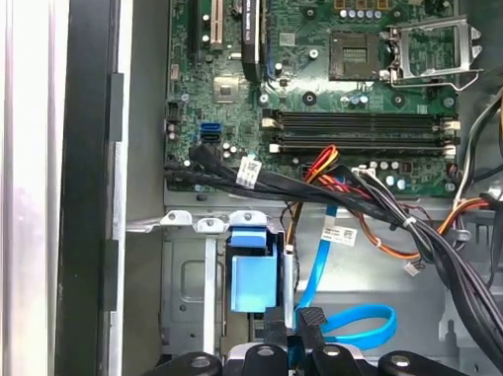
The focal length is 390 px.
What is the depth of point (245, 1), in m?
0.267
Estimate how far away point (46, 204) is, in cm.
34.6
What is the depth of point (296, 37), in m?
0.336
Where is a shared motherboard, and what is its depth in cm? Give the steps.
Position in the image: (315, 41)
Endpoints: (171, 53), (468, 66)
Size in the image = sqrt((468 - 171)^2 + (66 - 53)^2) = 297 px
True size: about 24.4 cm
Distance = focal length * true size / size in the image = 390 * 24.4 / 297 = 32.0 cm
